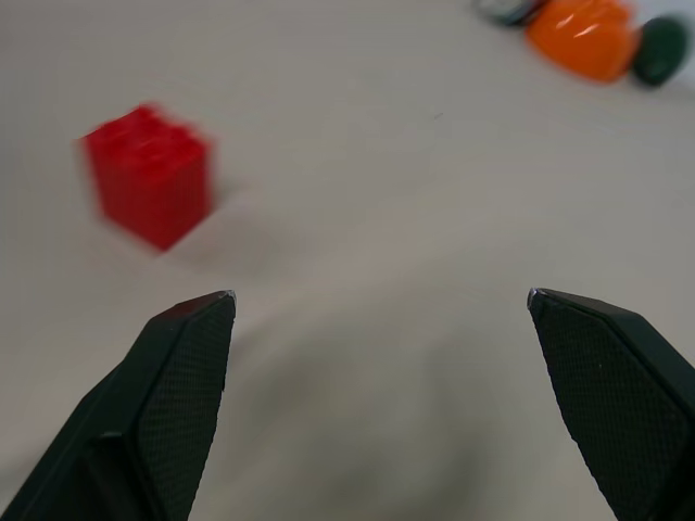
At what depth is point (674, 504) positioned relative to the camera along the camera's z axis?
0.061 m

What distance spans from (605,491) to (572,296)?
0.037m

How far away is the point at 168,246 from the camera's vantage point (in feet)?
0.530

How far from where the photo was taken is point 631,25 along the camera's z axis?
40.2cm

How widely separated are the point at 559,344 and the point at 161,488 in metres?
0.078

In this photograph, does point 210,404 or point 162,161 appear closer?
point 210,404

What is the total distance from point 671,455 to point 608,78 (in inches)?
16.80

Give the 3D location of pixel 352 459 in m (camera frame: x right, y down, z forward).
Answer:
(0.003, 0.054, 0.116)

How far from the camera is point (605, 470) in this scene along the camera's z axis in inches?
2.90

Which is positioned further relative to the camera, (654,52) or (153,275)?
(654,52)

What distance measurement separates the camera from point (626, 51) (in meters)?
0.393

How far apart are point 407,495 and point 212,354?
0.070m

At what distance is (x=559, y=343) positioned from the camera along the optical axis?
88 mm

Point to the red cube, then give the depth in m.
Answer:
[148, 175], 0.137 m

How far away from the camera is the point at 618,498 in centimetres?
7.0

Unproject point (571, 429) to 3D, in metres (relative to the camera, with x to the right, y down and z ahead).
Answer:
(0.045, 0.033, 0.084)

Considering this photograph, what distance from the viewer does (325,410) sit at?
122 mm

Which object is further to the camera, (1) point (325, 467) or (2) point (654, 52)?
(2) point (654, 52)
